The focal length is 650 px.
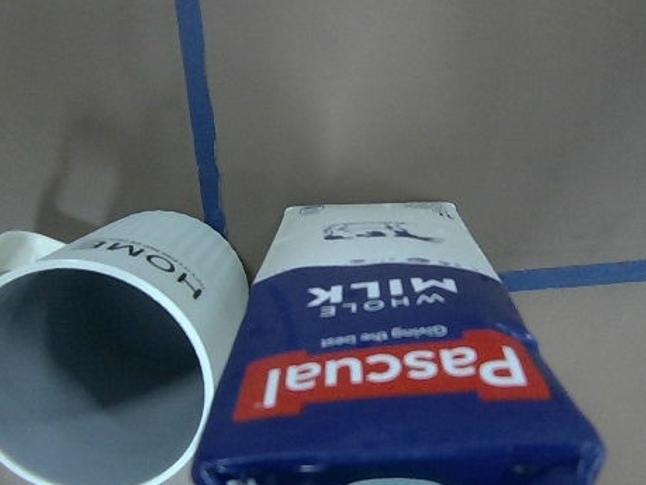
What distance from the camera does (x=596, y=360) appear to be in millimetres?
301

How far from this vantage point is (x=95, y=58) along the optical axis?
0.28m

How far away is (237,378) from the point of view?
146mm

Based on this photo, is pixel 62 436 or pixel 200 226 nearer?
pixel 62 436

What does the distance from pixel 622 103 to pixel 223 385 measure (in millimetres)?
217

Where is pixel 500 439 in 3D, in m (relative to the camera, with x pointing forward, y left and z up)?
(0.115, -0.032, -0.035)

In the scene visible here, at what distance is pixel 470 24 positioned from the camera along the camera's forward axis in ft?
0.88

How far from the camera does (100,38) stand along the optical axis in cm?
27.6

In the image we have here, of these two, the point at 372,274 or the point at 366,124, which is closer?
the point at 372,274

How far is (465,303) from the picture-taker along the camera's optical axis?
16.7 centimetres

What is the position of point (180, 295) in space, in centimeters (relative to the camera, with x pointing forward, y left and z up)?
(21.1, 4.6, -1.7)

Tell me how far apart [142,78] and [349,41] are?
0.291ft

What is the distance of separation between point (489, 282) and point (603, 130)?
0.13 metres

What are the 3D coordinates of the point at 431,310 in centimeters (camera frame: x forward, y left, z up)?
(16.5, -2.8, -1.7)

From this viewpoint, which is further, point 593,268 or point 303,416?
point 593,268

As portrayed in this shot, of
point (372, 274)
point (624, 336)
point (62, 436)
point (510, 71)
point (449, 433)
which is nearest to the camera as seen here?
point (449, 433)

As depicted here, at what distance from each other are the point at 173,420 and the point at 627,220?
21.0cm

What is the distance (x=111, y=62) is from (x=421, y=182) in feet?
0.46

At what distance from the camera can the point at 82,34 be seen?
0.28m

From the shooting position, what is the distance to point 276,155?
0.935ft

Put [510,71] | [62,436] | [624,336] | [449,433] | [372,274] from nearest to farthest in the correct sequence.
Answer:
[449,433], [372,274], [62,436], [510,71], [624,336]

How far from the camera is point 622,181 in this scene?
281 millimetres

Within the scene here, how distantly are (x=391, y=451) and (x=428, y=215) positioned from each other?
157mm
